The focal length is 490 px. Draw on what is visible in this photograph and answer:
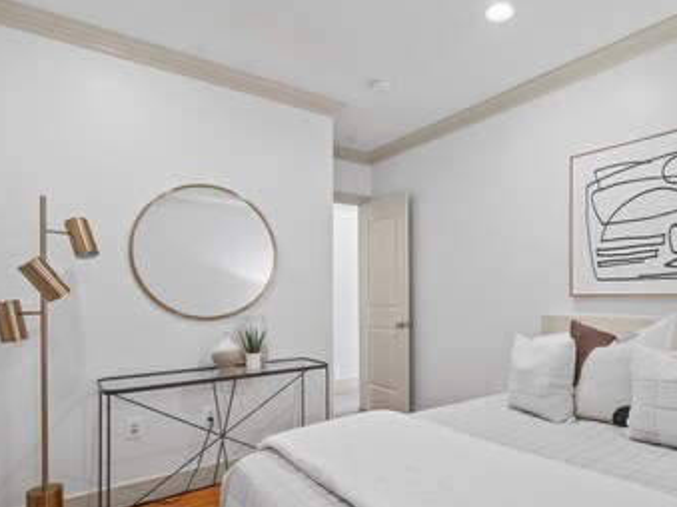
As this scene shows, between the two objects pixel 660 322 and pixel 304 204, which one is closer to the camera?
pixel 660 322

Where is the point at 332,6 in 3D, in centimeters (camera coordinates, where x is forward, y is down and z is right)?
(262, -122, 1)

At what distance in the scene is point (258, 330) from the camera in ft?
11.0

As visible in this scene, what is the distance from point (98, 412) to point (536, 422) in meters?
2.34

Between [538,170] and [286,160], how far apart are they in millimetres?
1740

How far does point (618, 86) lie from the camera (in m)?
2.65

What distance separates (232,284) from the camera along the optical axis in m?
3.40

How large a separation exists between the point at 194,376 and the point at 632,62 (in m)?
3.13

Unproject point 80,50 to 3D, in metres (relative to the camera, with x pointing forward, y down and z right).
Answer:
(3.10, -1.07, -1.32)

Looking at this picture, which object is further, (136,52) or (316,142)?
(316,142)

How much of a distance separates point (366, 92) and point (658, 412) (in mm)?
2773

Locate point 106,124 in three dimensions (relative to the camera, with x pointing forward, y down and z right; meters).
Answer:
(3.13, -0.69, -1.22)

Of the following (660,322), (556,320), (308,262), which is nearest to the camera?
(660,322)

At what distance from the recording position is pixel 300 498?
140 centimetres

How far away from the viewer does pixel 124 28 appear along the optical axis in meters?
3.04

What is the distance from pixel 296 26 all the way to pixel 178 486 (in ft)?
8.96

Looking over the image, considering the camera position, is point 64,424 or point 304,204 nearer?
point 64,424

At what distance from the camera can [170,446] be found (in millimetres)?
3099

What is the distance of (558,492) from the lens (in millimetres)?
1184

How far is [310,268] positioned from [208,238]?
72 centimetres

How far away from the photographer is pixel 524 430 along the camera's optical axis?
6.34ft

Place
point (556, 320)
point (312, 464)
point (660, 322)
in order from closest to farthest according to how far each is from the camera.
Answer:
point (312, 464) < point (660, 322) < point (556, 320)

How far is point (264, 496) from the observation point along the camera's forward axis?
1496mm
